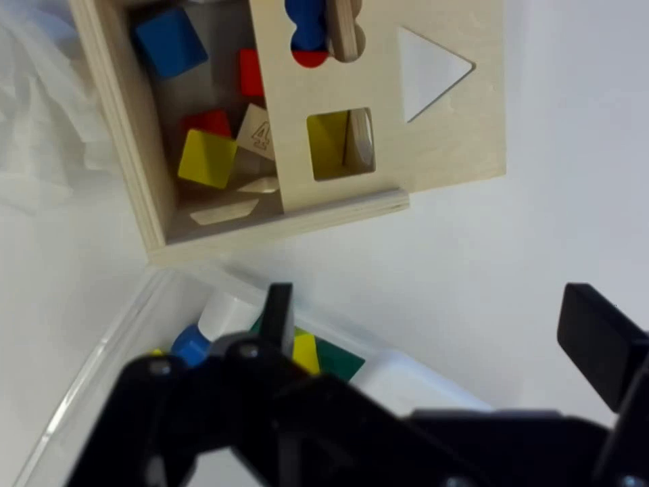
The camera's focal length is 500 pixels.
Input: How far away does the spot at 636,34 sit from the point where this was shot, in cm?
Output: It's about 41.8 centimetres away.
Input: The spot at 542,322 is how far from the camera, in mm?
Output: Looks like 466 millimetres.
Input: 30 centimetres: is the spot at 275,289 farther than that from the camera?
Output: no
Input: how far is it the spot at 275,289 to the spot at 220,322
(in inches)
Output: About 9.1 inches.
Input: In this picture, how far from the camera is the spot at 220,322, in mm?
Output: 366 millimetres or so.
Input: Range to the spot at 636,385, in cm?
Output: Close to 9.4 centimetres.
